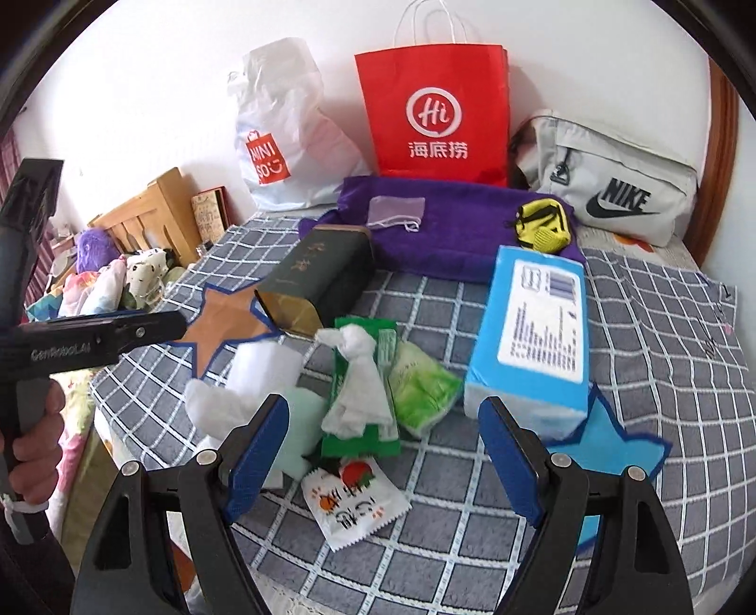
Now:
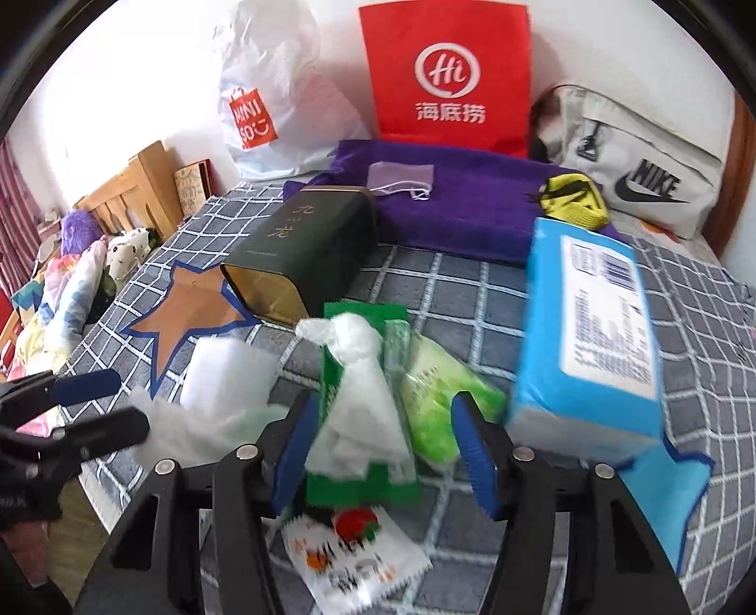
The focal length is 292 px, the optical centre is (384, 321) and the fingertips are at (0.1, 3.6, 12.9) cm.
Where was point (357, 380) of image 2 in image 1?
[358, 370]
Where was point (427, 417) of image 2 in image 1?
[407, 396]
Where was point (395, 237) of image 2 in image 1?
[390, 264]
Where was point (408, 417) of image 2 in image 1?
[393, 396]
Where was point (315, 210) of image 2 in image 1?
[326, 247]
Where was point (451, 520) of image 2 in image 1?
[427, 473]
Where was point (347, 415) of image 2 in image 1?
[351, 394]
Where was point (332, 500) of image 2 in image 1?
[340, 452]
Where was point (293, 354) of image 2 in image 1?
[312, 356]
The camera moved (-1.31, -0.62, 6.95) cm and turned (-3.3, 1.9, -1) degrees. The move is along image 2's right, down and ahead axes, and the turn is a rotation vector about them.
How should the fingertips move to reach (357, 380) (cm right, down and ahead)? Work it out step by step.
In image 1: (358, 370)
Lens distortion: small
With the camera's turn undone = (358, 370) rotated by (3.3, -1.9, 1) degrees = (348, 352)
Parallax in y = 352 - 380 = -28 px
Pixels from centre = 352 - 321 = 31 px
Depth = (focal length * move down - pixels from centre * move ahead) / parallax = (292 * (-0.62) - 31 * 6.95) / (-28) = (-181.04 - 215.45) / (-28) = -396.49 / (-28) = 14.2 cm
Right of the camera = (x - centre x) * depth / focal length = (357 - 384) * 14.2 / 292 = -1.3 cm
Down from the camera = (y - centre y) * depth / focal length = (380 - 321) * 14.2 / 292 = 2.9 cm
Offset = (right, down, depth) - fingertips = (-1.3, 2.9, 14.2) - (0.1, 3.6, 12.9) = (-1.4, -0.7, 1.3) cm
Between the fingers? maybe
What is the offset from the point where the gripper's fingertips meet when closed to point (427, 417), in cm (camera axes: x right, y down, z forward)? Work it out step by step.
In image 1: (407, 396)
Lens distortion: small
With the camera's turn undone = (407, 396) rotated by (3.3, -1.9, 1) degrees = (396, 378)
Parallax in y = 378 - 417 = -39 px
Pixels from centre = 378 - 321 = 57 px
Depth = (focal length * move down - pixels from centre * move ahead) / parallax = (292 * (-0.62) - 57 * 6.95) / (-39) = (-181.04 - 396.15) / (-39) = -577.19 / (-39) = 14.8 cm
Right of the camera ~ 2.3 cm
Down from the camera ~ 5.1 cm
Offset = (right, down, depth) - fingertips = (2.3, 5.1, 14.8) - (0.1, 3.6, 12.9) = (2.2, 1.5, 1.9) cm
Between the fingers? no
